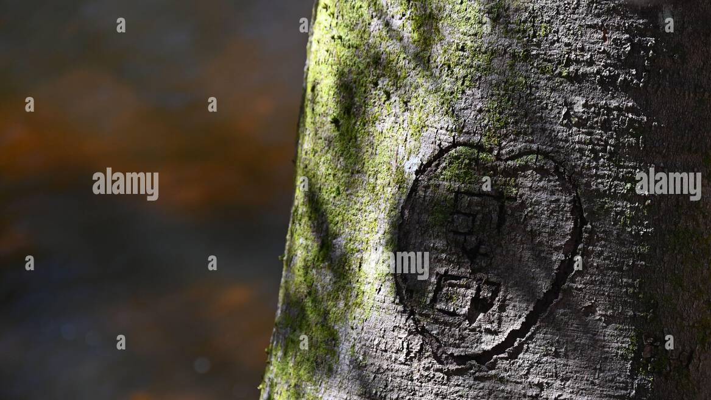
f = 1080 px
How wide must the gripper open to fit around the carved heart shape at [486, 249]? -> 16.0 centimeters
